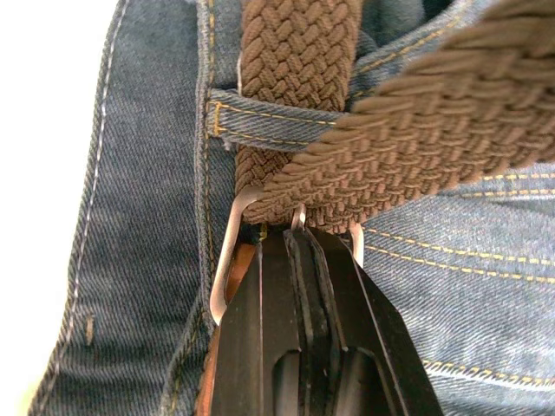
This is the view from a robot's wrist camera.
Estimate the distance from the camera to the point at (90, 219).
9.7 cm
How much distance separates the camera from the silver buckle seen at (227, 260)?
9.1 cm
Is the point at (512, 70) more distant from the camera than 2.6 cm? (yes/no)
yes
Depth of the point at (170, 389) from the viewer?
9.3 cm
